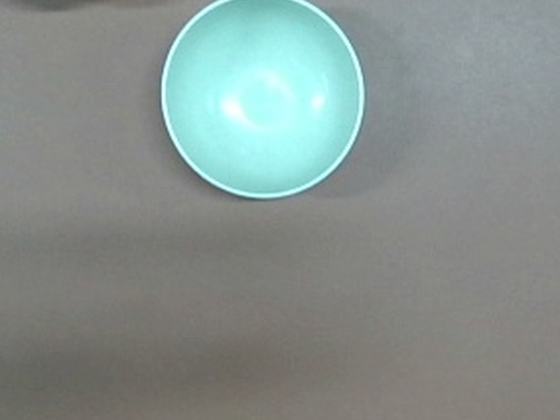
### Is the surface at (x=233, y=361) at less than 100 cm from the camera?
yes

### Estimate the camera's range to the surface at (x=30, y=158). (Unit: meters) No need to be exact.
0.59 m

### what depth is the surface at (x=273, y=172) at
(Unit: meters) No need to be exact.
0.56 m

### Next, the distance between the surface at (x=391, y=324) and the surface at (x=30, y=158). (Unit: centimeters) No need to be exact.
30 cm

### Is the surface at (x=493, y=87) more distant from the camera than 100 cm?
no

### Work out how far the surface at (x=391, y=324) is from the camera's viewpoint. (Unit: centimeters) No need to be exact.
58 cm

